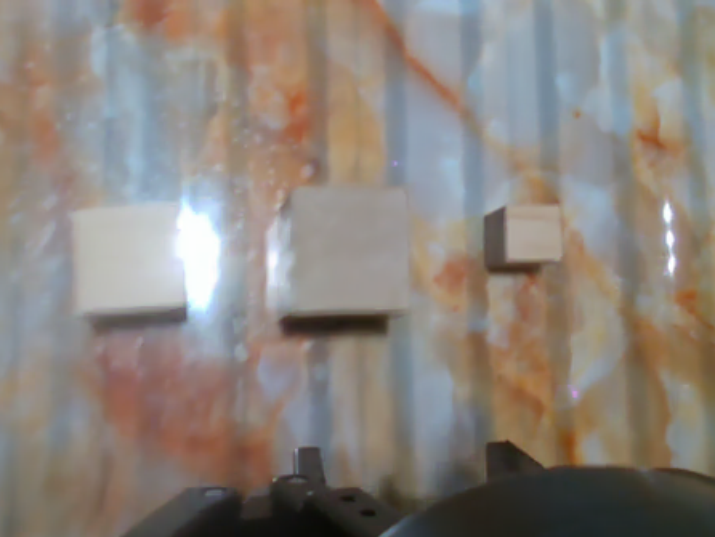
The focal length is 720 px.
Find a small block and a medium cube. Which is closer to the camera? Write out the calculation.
Small block: at (523, 238), depth ≈ 38.0 cm
Medium cube: at (129, 262), depth ≈ 33.6 cm
Comparison: 33.6 < 38.0
Closer to the camera: medium cube
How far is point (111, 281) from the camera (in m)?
0.34
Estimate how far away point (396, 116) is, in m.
0.41
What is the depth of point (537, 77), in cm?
42.2
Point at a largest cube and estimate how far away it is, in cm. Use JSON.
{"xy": [345, 254], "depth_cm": 33.6}
